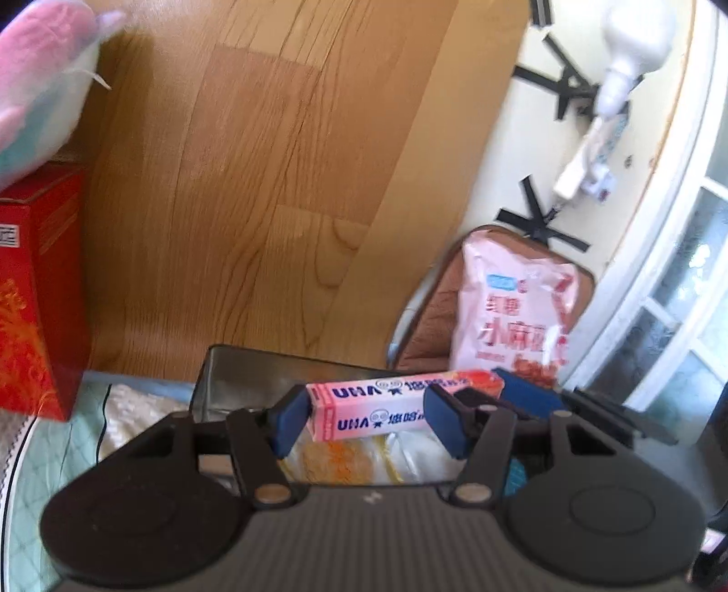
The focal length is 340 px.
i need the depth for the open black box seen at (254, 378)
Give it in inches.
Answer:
The depth is 9.5 in.
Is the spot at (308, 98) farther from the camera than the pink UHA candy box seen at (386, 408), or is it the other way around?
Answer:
The spot at (308, 98) sits farther back.
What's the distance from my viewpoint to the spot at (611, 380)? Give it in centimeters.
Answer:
That's 53.8 cm.
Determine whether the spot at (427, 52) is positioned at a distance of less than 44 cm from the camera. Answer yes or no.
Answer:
yes
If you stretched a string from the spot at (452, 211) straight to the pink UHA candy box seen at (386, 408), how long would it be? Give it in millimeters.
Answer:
About 233 mm, straight-line.
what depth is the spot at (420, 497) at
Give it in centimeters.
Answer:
Estimated at 5.7 cm.
